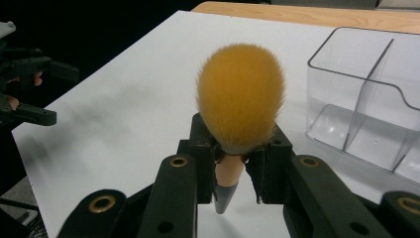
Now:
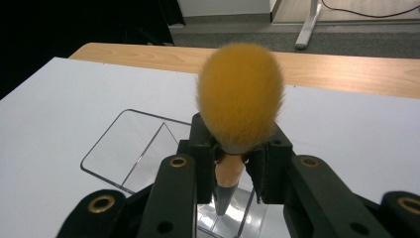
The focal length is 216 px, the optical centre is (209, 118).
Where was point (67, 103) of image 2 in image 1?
[201, 47]
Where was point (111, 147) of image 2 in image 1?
[323, 60]
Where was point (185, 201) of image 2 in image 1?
on the gripper
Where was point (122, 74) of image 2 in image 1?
[254, 26]
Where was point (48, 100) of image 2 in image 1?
[181, 44]
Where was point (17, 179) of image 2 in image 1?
[168, 101]
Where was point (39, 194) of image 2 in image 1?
[191, 114]
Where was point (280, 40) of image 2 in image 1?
hidden
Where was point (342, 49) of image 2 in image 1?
out of view
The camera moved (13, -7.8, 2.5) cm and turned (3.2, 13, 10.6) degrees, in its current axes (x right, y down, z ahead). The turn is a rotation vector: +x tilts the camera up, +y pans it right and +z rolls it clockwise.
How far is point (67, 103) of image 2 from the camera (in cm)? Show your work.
Same point in image 1: (201, 47)
Lens distortion: small
Corrected for the turn = (201, 47) rotated by (-3.2, -13, -10.6) degrees = (139, 65)
Shift in x = 139 - 67 = 72 px
Pixels from centre = 139 - 209 = -70 px
Depth = (focal length × move right - pixels from centre × move ahead) / shift = (216 × 13 - (-70) × 2.5) / 72 = (2808 - (-175)) / 72 = 2983 / 72 = 41.4 cm
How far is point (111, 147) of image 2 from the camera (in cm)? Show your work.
Same point in image 1: (323, 60)
Lens distortion: small
Corrected for the turn = (323, 60) rotated by (-3.2, -13, -10.6) degrees = (255, 63)
Shift in x = 255 - 111 = 144 px
Pixels from centre = 255 - 209 = 46 px
Depth = (focal length × move right - pixels from centre × move ahead) / shift = (216 × 13 - 46 × 2.5) / 144 = (2808 - 115) / 144 = 2693 / 144 = 18.7 cm
